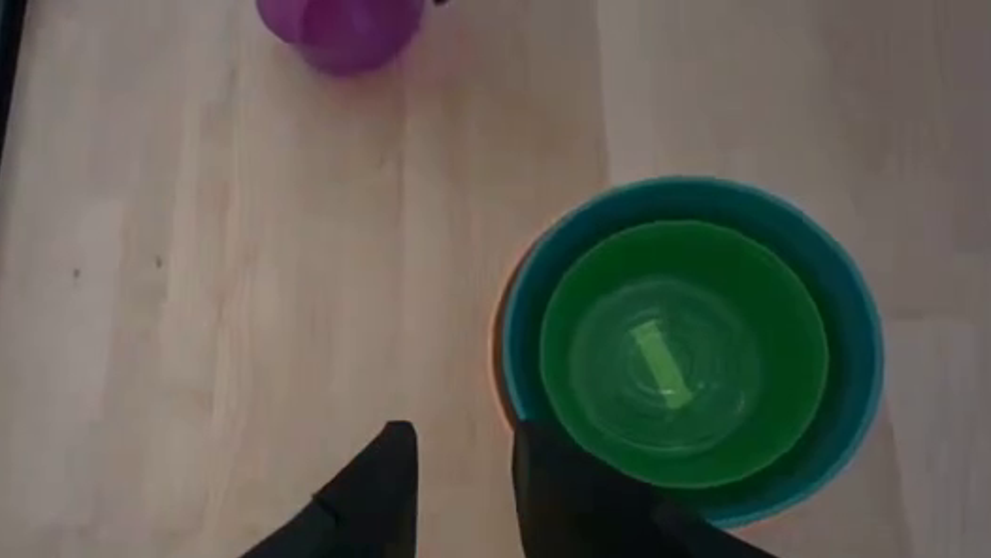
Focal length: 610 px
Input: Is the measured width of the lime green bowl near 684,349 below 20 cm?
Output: Yes.
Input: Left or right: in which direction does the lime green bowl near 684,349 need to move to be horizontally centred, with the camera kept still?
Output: Left.
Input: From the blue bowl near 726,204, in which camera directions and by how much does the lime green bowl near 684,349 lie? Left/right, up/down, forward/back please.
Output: Left 0.6 cm / down 6.5 cm / forward 2.8 cm.
